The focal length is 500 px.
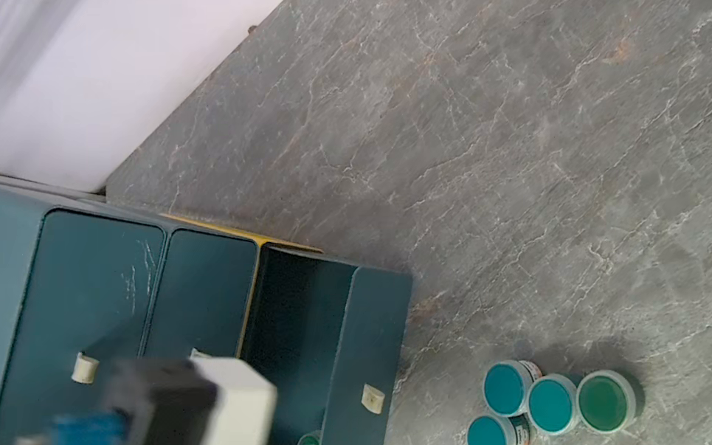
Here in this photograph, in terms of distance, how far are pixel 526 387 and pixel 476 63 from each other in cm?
25.6

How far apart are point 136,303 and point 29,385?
7.0 cm

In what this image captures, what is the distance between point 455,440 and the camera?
1.231 ft

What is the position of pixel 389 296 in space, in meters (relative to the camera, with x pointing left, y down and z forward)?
(-0.032, 0.057, 0.417)

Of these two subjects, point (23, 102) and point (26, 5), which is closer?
point (26, 5)

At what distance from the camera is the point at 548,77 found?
36.8cm

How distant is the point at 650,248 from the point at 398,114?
0.861 ft

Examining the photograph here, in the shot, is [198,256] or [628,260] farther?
[198,256]

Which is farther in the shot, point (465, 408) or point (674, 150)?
point (465, 408)

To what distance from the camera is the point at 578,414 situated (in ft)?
0.946

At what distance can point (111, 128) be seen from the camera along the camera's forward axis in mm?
829

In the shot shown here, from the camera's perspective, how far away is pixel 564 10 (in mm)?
368

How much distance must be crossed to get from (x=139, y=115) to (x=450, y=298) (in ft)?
1.946

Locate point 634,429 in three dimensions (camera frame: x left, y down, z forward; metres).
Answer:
(-0.176, 0.123, 0.284)

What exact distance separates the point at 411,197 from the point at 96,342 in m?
0.249

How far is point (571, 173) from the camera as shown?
1.121 ft

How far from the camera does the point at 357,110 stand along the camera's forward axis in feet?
1.702

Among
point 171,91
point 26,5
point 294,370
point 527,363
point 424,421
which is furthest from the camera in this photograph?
point 171,91

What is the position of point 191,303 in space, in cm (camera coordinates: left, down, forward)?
(11.9, 5.8, 41.9)

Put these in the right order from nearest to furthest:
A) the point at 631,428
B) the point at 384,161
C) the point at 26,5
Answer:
the point at 631,428 < the point at 384,161 < the point at 26,5

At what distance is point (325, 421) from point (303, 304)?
0.475ft

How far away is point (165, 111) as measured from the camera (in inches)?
31.73

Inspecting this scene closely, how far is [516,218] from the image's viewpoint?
369mm
